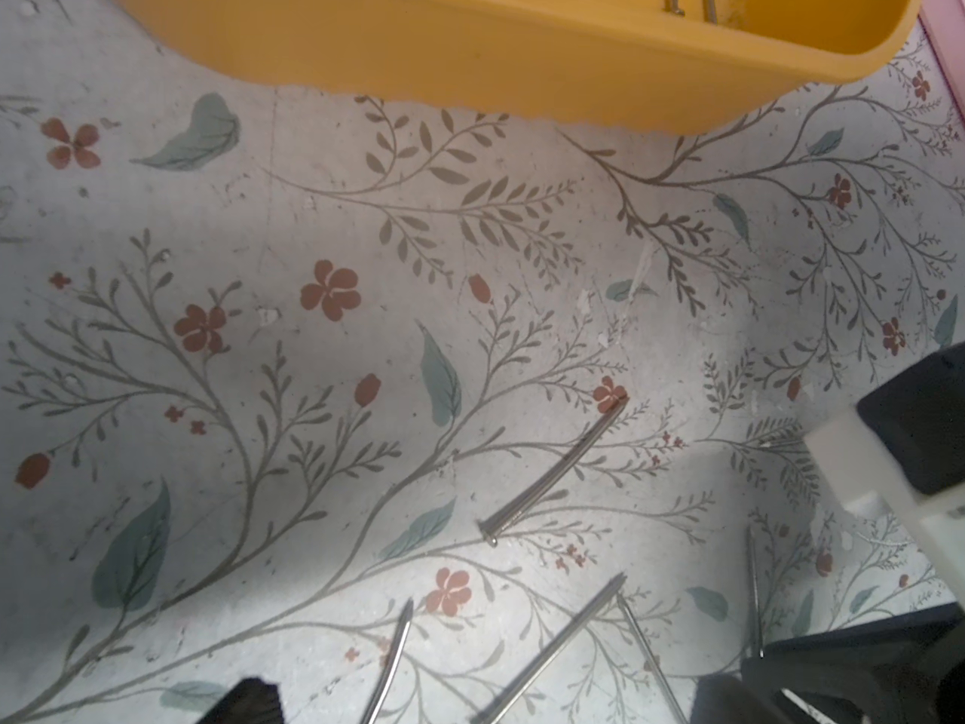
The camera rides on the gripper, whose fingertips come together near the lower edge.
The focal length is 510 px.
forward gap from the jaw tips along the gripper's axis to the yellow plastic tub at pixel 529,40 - 3.4 in
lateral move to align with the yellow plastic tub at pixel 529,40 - 0.5 in to the right
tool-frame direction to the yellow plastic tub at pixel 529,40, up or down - up
